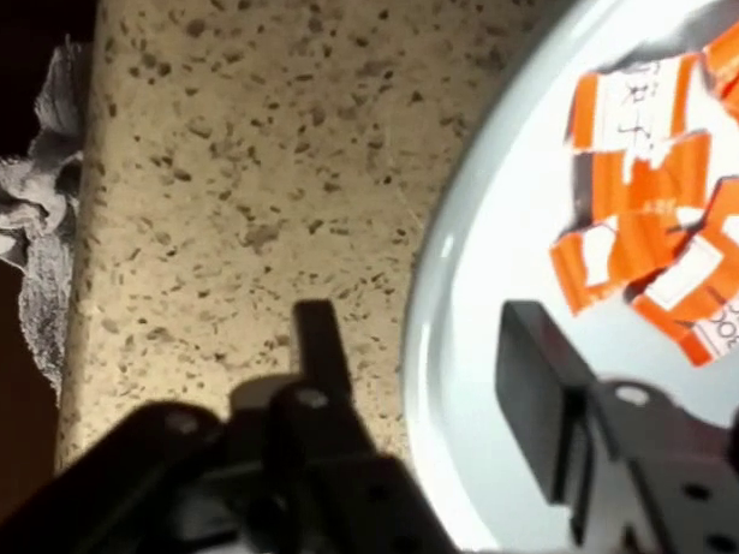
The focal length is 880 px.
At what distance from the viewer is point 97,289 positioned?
0.747ft

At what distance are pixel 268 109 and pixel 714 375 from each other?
0.152 metres

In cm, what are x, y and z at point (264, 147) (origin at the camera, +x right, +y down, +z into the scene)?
(-2.6, -3.2, 21.3)

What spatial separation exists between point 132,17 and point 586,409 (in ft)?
0.420

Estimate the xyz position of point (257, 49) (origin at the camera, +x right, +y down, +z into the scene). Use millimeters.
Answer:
(-26, -52, 200)

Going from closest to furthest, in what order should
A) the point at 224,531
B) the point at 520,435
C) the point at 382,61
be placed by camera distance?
the point at 224,531, the point at 520,435, the point at 382,61

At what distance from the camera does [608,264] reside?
238 mm

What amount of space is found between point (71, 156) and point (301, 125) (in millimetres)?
103

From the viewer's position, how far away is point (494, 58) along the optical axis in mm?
209

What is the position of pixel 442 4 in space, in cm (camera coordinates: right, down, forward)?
(1.6, -6.1, 20.1)

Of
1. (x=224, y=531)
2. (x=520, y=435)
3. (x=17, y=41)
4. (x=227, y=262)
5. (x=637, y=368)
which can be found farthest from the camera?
(x=17, y=41)

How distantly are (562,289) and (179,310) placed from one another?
4.03 inches

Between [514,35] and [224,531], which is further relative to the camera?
[514,35]

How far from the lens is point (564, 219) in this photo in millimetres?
231

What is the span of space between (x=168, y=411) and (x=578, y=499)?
6.7 centimetres

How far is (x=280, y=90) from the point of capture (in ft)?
0.676

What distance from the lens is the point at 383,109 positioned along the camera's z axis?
21.2 centimetres

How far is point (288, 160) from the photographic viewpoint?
21.5cm

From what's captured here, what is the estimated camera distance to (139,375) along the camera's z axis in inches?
9.58

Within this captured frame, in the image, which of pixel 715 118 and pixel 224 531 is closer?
pixel 224 531

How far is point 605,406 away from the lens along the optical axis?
134 mm

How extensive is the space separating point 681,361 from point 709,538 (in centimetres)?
17.4

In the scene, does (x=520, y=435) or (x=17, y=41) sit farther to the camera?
(x=17, y=41)
